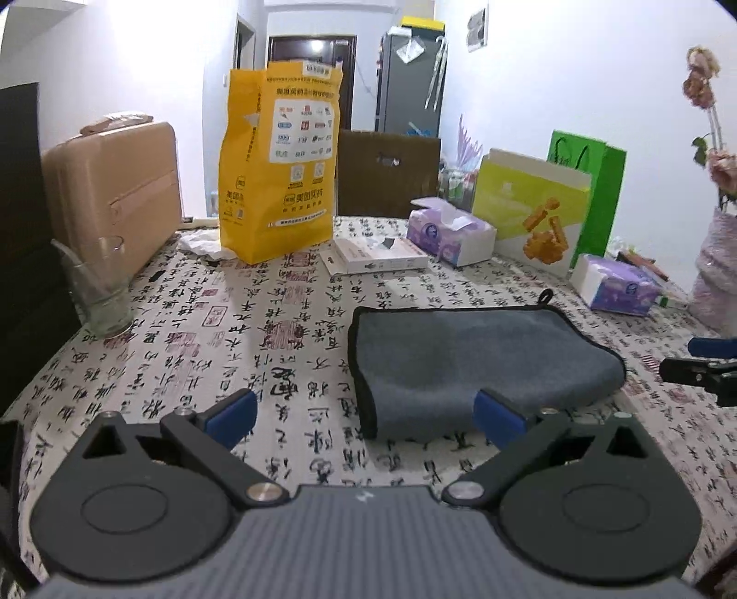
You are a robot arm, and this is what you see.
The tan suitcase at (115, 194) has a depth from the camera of thirty-five centimetres.
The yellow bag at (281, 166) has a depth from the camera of forty-four centimetres.
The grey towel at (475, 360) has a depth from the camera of thirty-three centimetres.
